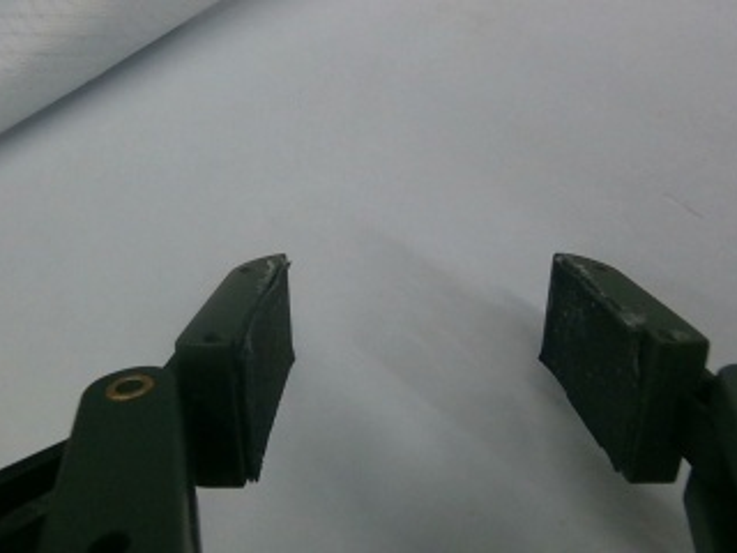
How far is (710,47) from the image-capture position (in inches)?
5.37

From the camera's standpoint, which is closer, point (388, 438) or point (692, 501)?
point (692, 501)

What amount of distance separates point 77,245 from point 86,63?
0.074m

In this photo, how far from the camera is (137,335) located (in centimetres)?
15.1

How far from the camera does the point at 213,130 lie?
178 millimetres

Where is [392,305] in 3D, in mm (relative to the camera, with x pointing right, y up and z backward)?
(7, -8, -132)

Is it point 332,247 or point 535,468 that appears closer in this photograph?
point 535,468

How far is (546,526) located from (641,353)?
2.07 inches

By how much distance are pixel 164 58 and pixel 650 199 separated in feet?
0.605

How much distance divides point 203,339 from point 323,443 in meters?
0.062

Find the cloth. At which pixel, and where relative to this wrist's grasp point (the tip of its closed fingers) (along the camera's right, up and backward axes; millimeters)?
(28, 58), offset (-136, 85, -72)

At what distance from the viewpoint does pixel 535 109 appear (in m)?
0.145

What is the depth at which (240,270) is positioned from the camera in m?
0.093

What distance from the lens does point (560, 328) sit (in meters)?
0.089

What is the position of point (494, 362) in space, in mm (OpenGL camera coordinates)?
(30, -21, -118)

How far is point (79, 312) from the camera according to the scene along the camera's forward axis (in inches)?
6.31

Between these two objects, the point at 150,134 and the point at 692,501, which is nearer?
the point at 692,501

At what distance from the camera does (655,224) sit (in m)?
0.120
